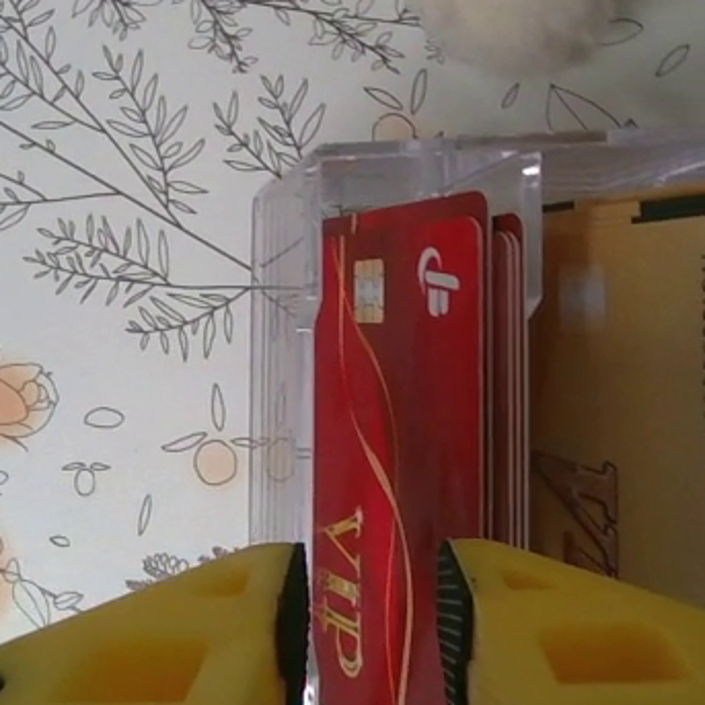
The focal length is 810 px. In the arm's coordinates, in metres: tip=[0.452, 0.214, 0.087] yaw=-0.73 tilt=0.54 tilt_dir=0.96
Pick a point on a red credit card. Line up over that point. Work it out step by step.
Red credit card: at (399, 399)
Spot straight below the gripper: (386, 519)
Offset right in the picture ~ 0.002 m
Offset up in the picture ~ 0.018 m
Picture right, in the arm's axes = (cos(yaw), sin(yaw)) = (cos(-0.73), sin(-0.73)) = (0.745, -0.667)
Picture up, in the arm's axes = (-sin(yaw), cos(yaw)) = (0.667, 0.745)
Move = offset right * picture right + offset up * picture up = 0.002 * (0.745, -0.667) + 0.018 * (0.667, 0.745) = (0.013, 0.012) m
New position = tip + move = (0.452, 0.214) + (0.013, 0.012) = (0.465, 0.226) m
Distance to move = sqrt(0.013**2 + 0.012**2) = 0.018 m
Lined up before moving (within 0.02 m)? 0.018 < 0.02, so yes
